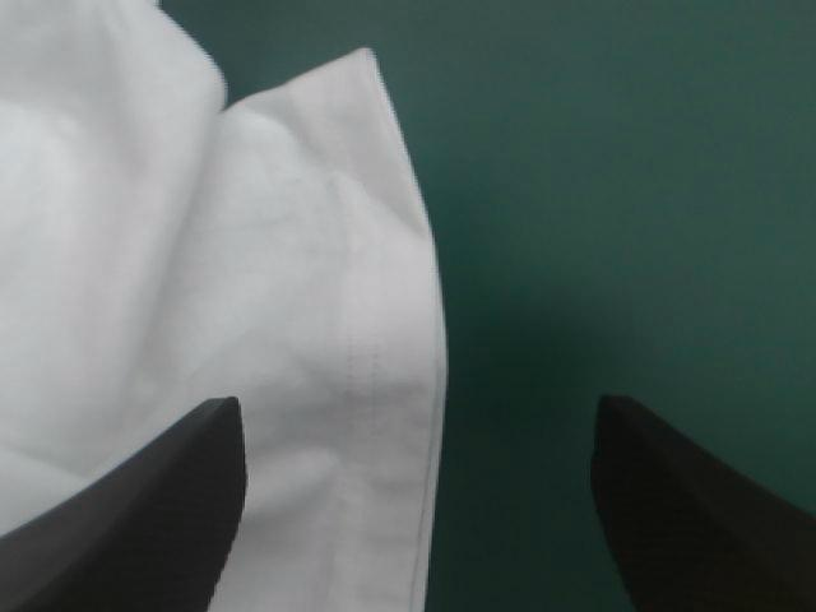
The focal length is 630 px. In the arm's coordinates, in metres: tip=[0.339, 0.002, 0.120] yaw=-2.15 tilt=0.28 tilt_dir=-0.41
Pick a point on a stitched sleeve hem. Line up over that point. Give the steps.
Stitched sleeve hem: at (384, 370)
Spot straight below the gripper: (419, 385)
Gap right in the image: about -0.009 m
Gap up in the image: about 0.003 m
Image right, in the arm's axes = (cos(yaw), sin(yaw)) = (cos(-2.15), sin(-2.15)) = (-0.547, -0.837)
Image up, in the arm's axes = (-sin(yaw), cos(yaw)) = (0.837, -0.547)
Move = gap right * image right + gap up * image up = -0.009 * (-0.547, -0.837) + 0.003 * (0.837, -0.547) = (0.007, 0.006) m
New position = tip + move = (0.339, 0.002) + (0.007, 0.006) = (0.346, 0.008) m
Length of the move = sqrt(0.007^2 + 0.006^2) = 0.009 m
Already lined up (within 0.02 m)? 0.009 < 0.02, so yes
